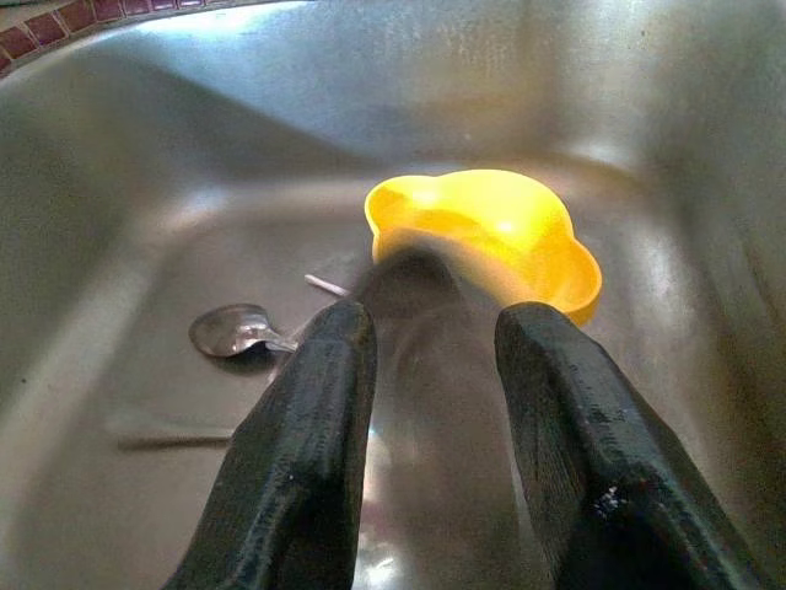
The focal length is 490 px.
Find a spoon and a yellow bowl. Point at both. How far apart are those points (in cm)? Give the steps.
Spoon: at (227, 331), depth: about 31.4 cm
Yellow bowl: at (500, 221), depth: about 29.1 cm
Offset across the image: about 18.1 cm
Depth offset = 31.4 - 29.1 = 2.3 cm
Total distance = sqrt(offset across the image^2 + depth offset^2) = sqrt(18.1^2 + 2.3^2) = 18.2 cm
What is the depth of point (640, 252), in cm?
26.8
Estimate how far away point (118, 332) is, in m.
0.32
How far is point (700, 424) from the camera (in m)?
0.21
